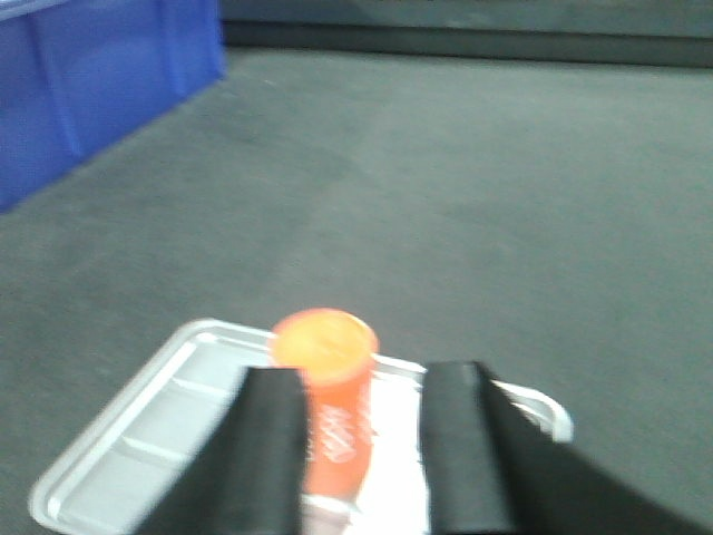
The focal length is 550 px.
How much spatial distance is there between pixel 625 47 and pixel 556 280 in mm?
480

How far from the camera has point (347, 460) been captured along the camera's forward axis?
25.5cm

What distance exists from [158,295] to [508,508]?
0.366 metres

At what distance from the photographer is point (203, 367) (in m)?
0.343

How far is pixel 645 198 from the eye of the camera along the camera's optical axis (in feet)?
1.554

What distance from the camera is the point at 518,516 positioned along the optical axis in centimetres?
7.1

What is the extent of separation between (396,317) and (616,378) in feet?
0.449

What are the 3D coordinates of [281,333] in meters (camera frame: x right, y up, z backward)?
(-0.034, -0.039, -0.246)

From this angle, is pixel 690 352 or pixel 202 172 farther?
pixel 202 172

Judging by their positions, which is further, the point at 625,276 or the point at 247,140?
the point at 247,140

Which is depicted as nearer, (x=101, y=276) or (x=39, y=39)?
(x=101, y=276)

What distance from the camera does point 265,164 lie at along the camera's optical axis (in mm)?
570

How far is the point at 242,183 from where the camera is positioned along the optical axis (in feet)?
1.768

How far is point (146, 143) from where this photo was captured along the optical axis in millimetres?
631

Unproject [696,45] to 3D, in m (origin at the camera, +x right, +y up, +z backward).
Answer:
(0.422, 0.251, -0.691)

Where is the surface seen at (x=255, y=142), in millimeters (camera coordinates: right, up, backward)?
(-112, 117, -612)

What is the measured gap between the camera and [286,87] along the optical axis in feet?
2.496

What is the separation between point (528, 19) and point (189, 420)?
2.242 feet

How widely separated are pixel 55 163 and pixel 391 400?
0.430m

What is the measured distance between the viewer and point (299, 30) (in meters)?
0.892

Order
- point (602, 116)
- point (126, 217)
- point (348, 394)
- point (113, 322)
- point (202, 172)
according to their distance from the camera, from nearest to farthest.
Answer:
point (348, 394), point (113, 322), point (126, 217), point (202, 172), point (602, 116)

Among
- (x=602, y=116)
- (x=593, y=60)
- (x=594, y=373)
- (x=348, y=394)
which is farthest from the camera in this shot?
(x=593, y=60)

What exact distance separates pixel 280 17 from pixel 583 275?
27.24 inches
